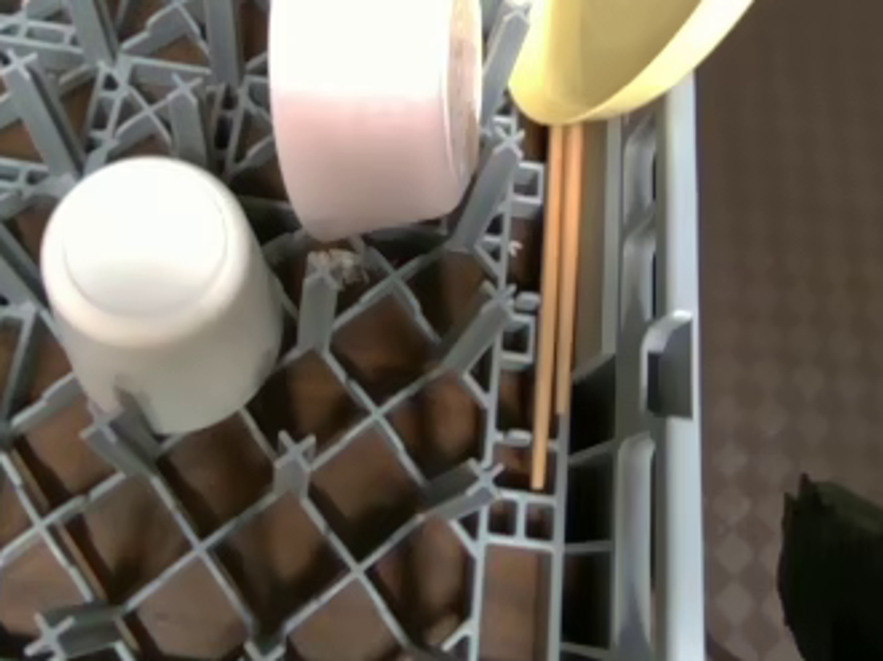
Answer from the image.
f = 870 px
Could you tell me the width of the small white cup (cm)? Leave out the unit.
5.8
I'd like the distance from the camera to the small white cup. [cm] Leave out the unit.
23.0
